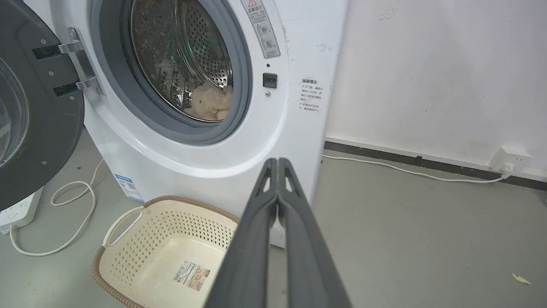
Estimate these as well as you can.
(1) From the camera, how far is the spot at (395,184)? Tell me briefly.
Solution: In this image, the depth of the spot at (395,184) is roughly 0.802 m.
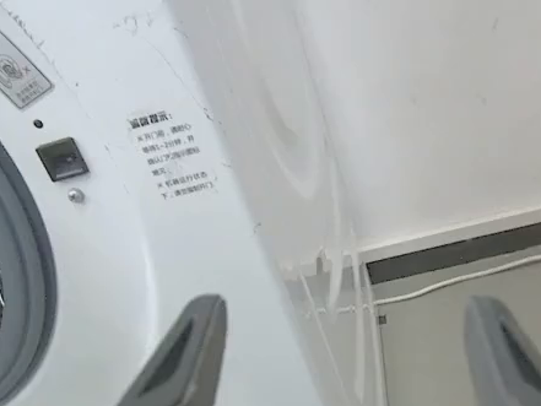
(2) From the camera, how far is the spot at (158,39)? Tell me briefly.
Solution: In this image, the depth of the spot at (158,39) is roughly 0.299 m.
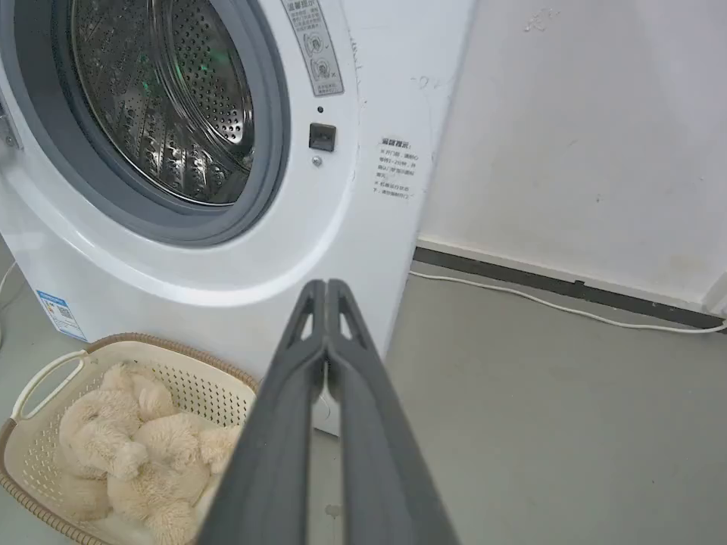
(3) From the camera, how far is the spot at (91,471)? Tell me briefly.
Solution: In this image, the depth of the spot at (91,471) is roughly 0.413 m.
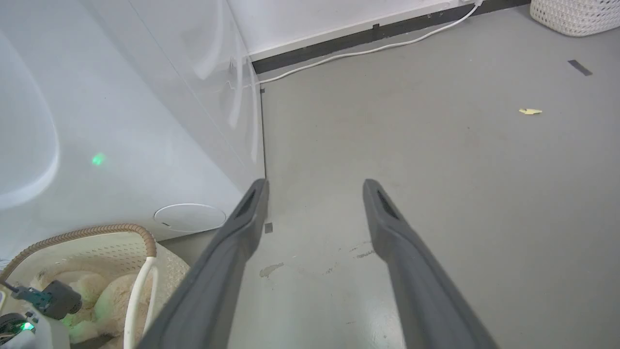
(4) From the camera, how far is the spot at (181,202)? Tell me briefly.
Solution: In this image, the depth of the spot at (181,202) is roughly 0.363 m.
